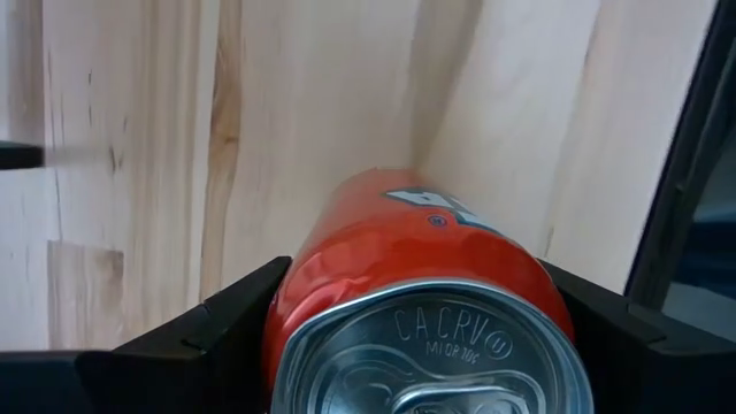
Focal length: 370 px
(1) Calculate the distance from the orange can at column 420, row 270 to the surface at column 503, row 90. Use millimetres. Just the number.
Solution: 152
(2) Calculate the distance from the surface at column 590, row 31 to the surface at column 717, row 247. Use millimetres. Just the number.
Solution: 134
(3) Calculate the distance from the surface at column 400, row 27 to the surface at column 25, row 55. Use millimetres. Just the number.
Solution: 189
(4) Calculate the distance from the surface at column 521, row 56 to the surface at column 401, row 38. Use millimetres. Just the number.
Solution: 58
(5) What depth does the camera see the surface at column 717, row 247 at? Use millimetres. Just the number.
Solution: 196
